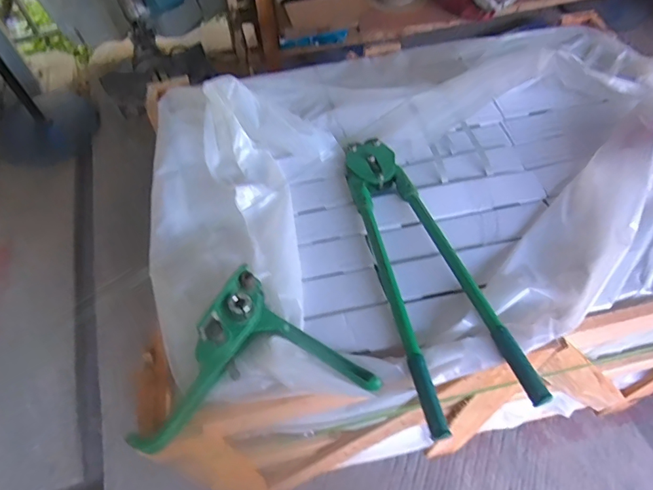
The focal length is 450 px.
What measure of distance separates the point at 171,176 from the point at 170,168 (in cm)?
2.2

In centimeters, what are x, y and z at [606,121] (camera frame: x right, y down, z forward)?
(54.6, -24.1, 88.4)

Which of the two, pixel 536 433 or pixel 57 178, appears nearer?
pixel 536 433

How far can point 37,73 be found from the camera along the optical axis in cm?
218.9

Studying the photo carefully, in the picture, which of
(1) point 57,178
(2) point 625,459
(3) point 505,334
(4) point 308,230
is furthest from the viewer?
(1) point 57,178

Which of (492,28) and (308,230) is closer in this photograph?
(308,230)

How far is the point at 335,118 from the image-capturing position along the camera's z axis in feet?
3.096

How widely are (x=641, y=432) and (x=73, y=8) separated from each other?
9.096 feet

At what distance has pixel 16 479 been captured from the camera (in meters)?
1.298

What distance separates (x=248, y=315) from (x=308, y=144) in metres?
0.363

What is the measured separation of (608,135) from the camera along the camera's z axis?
32.73 inches

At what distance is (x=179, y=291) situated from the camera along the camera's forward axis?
0.647 metres

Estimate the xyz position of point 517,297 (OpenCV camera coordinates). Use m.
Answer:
(0.280, 0.076, 0.666)

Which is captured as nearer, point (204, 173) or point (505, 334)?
point (505, 334)

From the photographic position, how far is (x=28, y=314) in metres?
1.555

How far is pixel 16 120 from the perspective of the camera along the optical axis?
1910 mm

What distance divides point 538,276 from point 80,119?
198.4cm

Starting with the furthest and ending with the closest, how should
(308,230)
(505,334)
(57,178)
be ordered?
(57,178) → (308,230) → (505,334)

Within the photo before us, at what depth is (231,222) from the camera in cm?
79.3

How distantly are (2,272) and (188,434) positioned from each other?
142.6 centimetres

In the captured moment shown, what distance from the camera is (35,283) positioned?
1.631 meters

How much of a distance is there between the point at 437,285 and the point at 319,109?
47.0cm

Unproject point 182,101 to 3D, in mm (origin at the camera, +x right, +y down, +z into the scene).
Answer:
(-293, -292, 923)
